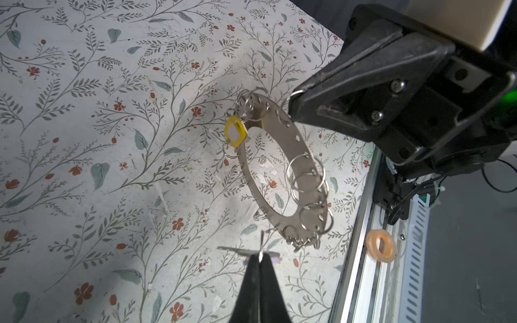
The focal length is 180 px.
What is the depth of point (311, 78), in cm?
10.7
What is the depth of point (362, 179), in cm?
34.1
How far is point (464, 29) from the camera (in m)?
0.104
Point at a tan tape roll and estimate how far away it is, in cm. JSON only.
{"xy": [376, 234], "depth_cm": 29.7}
